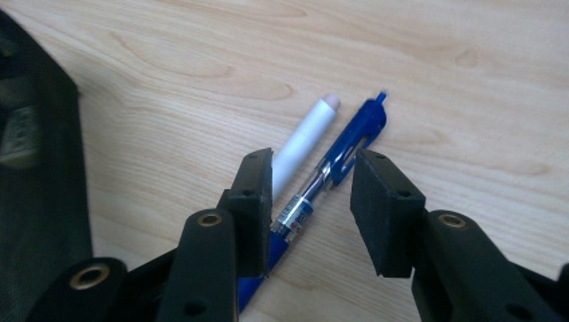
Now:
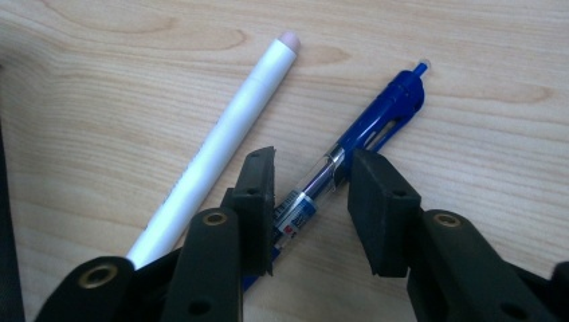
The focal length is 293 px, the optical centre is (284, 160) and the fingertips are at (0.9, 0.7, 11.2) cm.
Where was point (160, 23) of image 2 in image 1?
[219, 70]
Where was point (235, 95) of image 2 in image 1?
[285, 144]
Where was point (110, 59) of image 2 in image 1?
[175, 98]
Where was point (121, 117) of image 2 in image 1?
[182, 150]
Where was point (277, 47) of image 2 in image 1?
[321, 106]
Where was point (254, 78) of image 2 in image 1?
[302, 132]
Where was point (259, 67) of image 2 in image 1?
[306, 122]
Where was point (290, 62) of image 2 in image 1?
[331, 120]
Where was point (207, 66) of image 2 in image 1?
[258, 113]
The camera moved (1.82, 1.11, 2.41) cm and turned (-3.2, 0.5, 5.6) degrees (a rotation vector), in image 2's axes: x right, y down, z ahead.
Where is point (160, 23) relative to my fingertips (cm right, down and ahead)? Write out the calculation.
Same point in image 1: (219, 70)
Lens distortion: small
Without the rotation = (219, 70) rotated by (3.2, -0.5, -5.6) degrees = (206, 59)
Shift in x = 206 - 160 = 46 px
Pixels from centre = 206 - 284 = -78 px
Depth = (focal length × move right - pixels from centre × move ahead) / shift = (293 × 1.82 - (-78) × 2.41) / 46 = (533.26 - (-187.98)) / 46 = 721.24 / 46 = 15.7 cm
Right of the camera = (x - centre x) × depth / focal length = (160 - 284) × 15.7 / 293 = -6.6 cm
Down from the camera = (y - centre y) × depth / focal length = (23 - 160) × 15.7 / 293 = -7.3 cm
Offset = (right, down, depth) - fingertips = (-6.6, -7.3, 15.7) - (0.9, 0.7, 11.2) = (-7.5, -8.0, 4.5) cm
If I closed now, would that point be between the fingertips? no
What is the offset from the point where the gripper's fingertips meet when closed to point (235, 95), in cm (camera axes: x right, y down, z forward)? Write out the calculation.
Same point in image 1: (285, 144)
Lens distortion: small
Without the rotation = (285, 144) rotated by (3.2, -0.5, -5.6) degrees = (280, 128)
Shift in x = 280 - 235 = 45 px
Pixels from centre = 280 - 284 = -4 px
Depth = (focal length × move right - pixels from centre × move ahead) / shift = (293 × 1.82 - (-4) × 2.41) / 45 = (533.26 - (-9.64)) / 45 = 542.9 / 45 = 12.1 cm
Right of the camera = (x - centre x) × depth / focal length = (235 - 284) × 12.1 / 293 = -2.0 cm
Down from the camera = (y - centre y) × depth / focal length = (95 - 160) × 12.1 / 293 = -2.7 cm
Offset = (right, down, depth) - fingertips = (-2.0, -2.7, 12.1) - (0.9, 0.7, 11.2) = (-2.9, -3.4, 0.9) cm
If I closed now, would that point be between the fingertips? no
